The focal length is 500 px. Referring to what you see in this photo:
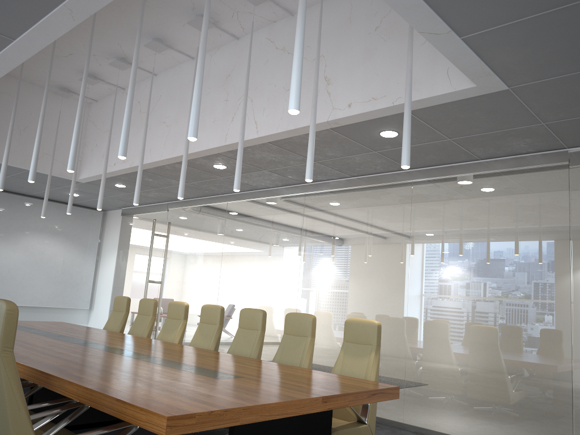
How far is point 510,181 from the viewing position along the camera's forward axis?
6194mm

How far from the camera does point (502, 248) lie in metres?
6.12

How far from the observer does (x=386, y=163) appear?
22.7ft

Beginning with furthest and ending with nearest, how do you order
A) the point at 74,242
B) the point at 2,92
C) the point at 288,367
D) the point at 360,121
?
the point at 74,242, the point at 2,92, the point at 360,121, the point at 288,367

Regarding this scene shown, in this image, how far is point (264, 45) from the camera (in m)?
6.44

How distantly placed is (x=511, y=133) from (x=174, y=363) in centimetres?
419

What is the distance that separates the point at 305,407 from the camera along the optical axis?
3.31 meters

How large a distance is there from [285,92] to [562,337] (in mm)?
4171

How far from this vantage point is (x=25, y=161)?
8790 millimetres

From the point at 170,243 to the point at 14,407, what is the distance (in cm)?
840

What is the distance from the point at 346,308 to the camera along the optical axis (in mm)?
7491

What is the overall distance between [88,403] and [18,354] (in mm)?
1613

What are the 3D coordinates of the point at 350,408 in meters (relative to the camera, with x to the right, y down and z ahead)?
(0.55, 1.72, 4.53)

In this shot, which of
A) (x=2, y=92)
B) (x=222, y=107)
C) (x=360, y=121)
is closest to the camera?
(x=360, y=121)

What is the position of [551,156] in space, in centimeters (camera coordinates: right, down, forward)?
(307, -72, 589)

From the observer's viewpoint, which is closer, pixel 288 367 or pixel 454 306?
pixel 288 367

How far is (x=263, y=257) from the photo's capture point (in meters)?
8.87

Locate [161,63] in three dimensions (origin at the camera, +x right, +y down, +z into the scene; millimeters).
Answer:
(-1987, -2380, 7746)

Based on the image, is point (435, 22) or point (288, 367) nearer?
point (435, 22)

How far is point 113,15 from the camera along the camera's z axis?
6.49 metres

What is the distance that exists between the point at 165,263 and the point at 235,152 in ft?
15.5

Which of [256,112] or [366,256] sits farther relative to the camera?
[366,256]

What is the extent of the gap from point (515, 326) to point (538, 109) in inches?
100
